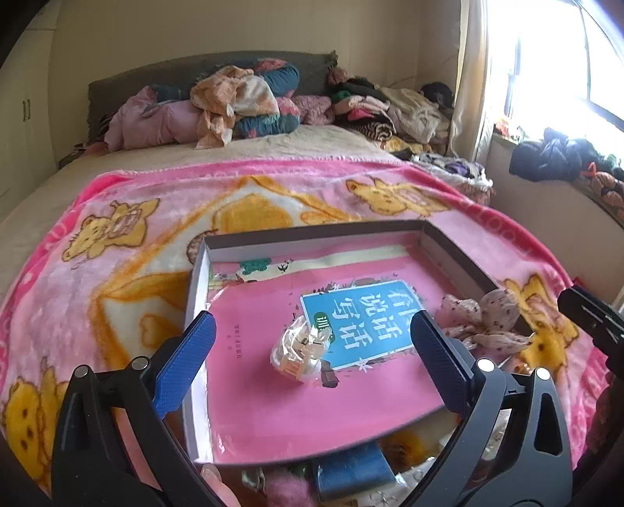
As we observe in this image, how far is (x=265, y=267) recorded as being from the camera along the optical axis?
0.890 feet

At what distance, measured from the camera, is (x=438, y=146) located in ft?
4.820

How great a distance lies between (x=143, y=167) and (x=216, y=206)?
0.557 metres

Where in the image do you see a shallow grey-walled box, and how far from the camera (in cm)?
(199,273), 21.7 cm

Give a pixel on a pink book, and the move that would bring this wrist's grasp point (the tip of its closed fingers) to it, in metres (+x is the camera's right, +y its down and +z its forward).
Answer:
(254, 390), offset (-0.043, 0.073, 0.025)

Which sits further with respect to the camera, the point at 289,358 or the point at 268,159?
the point at 268,159

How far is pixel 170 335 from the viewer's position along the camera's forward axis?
0.600 feet

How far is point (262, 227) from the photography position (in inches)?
13.66

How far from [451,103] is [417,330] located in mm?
2160

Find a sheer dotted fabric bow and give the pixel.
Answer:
(484,320)

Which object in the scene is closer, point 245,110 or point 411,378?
point 411,378

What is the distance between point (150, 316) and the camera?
0.194 m

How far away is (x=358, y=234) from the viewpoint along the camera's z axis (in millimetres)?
306

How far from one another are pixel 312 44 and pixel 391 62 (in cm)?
80.0

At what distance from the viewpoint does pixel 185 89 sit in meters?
1.293

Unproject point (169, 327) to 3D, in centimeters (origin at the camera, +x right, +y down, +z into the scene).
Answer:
(-13.4, 7.4, 18.9)

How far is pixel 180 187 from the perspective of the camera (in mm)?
433

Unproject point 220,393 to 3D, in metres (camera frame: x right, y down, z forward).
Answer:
(-0.069, 0.110, 0.148)

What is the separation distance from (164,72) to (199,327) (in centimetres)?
210.4
